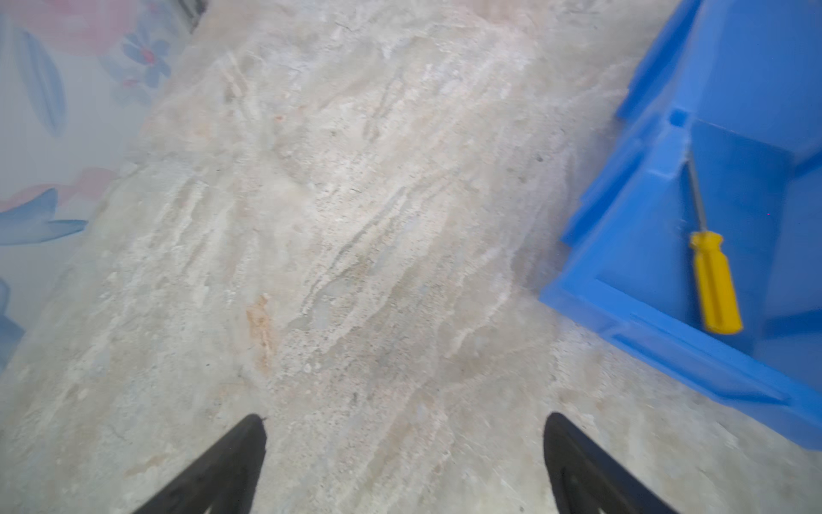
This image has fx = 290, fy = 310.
Operator: Along the direction of approach, how far does the screwdriver lie ahead of the tips? Use centimetres. Tell me briefly.
Robot: Close to 11 centimeters.
Operator: gripper has to go left to reach the screwdriver?
Robot: no
